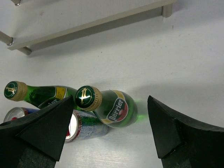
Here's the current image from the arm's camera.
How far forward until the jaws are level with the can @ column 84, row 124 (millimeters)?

Around 5 millimetres

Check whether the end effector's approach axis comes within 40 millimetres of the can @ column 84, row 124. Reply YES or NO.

NO

